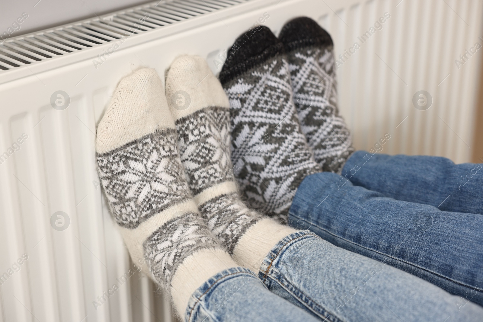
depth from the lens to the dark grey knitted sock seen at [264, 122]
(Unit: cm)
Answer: 95.2 centimetres
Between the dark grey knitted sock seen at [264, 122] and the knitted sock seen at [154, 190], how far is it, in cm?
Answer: 19.7 centimetres
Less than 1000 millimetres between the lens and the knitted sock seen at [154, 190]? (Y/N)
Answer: Y
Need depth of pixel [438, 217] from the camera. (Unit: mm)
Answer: 768 millimetres
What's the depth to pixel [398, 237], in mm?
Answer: 780 millimetres
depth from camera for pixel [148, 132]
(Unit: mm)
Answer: 831 millimetres
